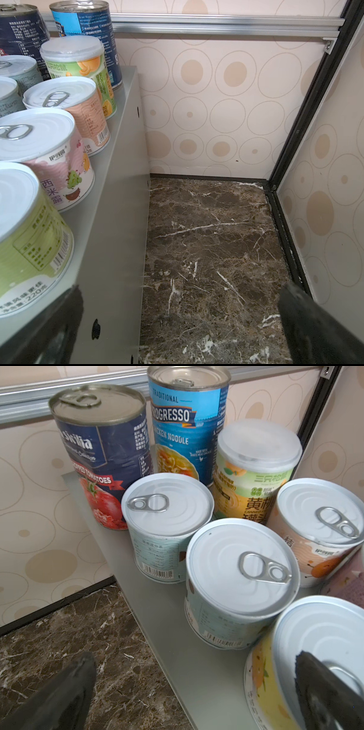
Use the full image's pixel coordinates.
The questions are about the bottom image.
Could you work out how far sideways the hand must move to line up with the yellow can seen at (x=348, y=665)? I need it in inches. Right: 3.0 in.
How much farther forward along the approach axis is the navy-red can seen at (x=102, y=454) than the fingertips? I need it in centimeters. 11.5 cm.
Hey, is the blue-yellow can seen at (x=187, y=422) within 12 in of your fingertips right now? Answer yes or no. Yes.
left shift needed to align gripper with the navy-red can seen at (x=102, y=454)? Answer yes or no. Yes.
